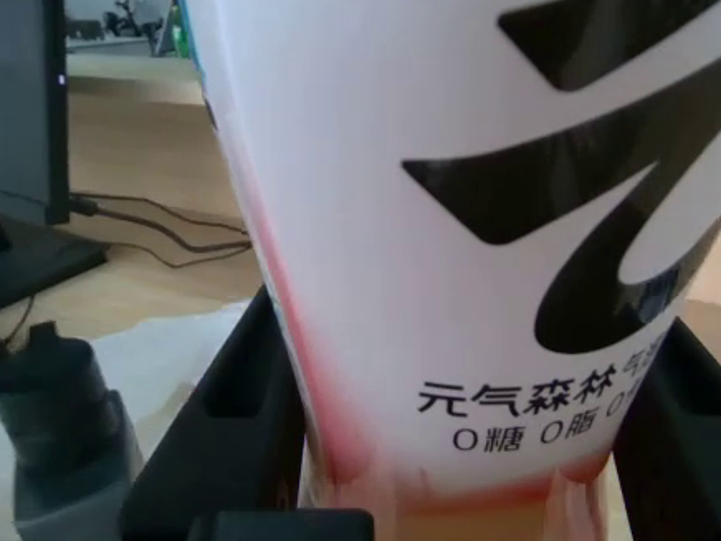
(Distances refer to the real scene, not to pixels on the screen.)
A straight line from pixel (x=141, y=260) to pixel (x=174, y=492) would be 55.8 centimetres long.
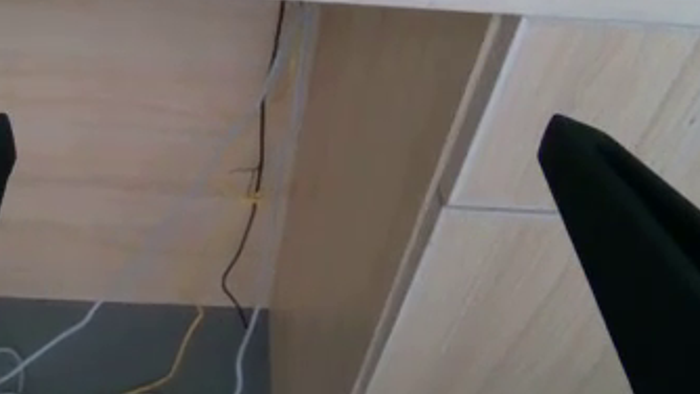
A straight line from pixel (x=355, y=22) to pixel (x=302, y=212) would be 34.5 centimetres long.
